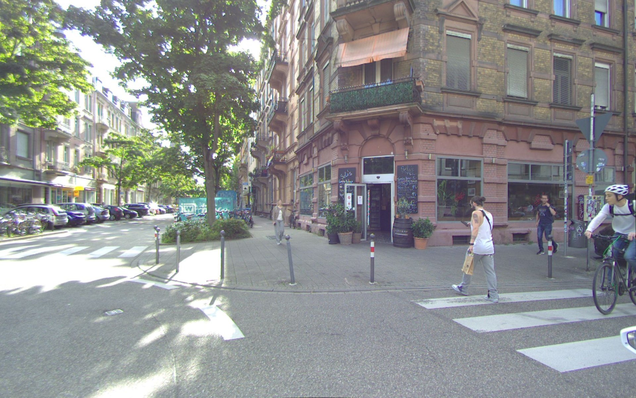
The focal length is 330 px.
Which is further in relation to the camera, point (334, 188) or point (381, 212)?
point (381, 212)

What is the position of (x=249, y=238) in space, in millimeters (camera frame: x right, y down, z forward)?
(-2917, 1465, 13345)

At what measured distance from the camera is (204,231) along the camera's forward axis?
564 inches

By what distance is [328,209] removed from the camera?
12044mm

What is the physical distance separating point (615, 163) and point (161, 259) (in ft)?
60.9

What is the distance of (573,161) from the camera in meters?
8.33

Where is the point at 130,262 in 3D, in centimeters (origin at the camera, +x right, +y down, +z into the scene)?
(-530, 163, 907)

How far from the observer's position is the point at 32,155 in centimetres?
2790

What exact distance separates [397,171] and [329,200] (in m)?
3.15

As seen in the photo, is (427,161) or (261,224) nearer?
(427,161)

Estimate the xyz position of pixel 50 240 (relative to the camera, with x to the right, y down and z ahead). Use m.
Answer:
(-11.24, 1.56, 13.58)

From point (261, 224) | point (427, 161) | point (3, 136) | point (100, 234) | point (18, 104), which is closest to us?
point (427, 161)

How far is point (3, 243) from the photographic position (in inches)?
496

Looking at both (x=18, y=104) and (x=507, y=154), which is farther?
(x=18, y=104)

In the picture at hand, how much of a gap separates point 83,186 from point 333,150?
37.2 metres

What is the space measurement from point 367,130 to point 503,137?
5.30 m

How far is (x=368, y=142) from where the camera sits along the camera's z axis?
12.3m

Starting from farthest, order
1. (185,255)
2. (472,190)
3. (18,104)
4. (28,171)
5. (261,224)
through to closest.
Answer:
(28,171) → (261,224) → (18,104) → (472,190) → (185,255)

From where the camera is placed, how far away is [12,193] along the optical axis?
2805 centimetres

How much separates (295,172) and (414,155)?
10.0 meters

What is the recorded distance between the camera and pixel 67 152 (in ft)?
113

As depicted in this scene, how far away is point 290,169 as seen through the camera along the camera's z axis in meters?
22.1

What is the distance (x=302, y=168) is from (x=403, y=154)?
326 inches
